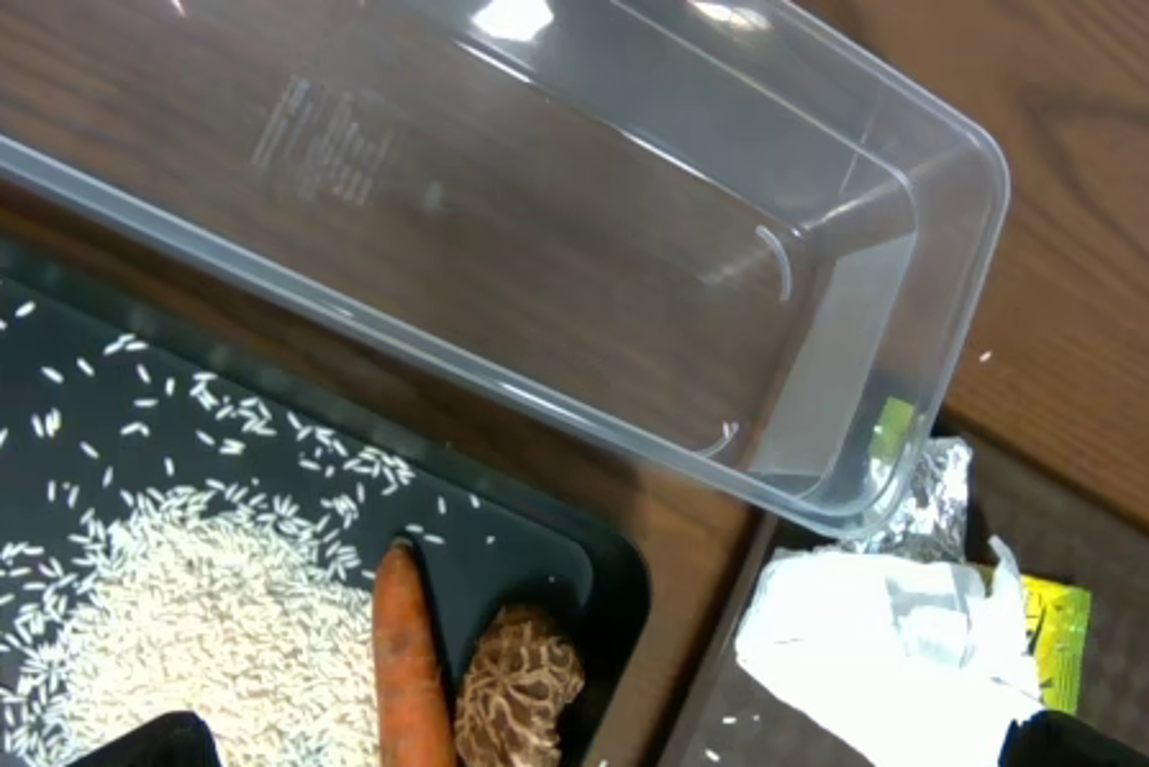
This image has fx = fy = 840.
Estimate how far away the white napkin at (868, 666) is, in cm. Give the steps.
True size ≈ 10.8 cm
Edge pixels: (751, 674), (1032, 657)
Size in pixels = √((1032 - 751)² + (674 - 657)²) = 282 px
Distance from the camera = focal length × true size / size in pixels = 840 × 10.8 / 282 = 32.2 cm
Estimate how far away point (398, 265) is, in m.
0.29
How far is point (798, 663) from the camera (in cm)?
31.8
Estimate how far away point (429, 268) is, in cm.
29.7
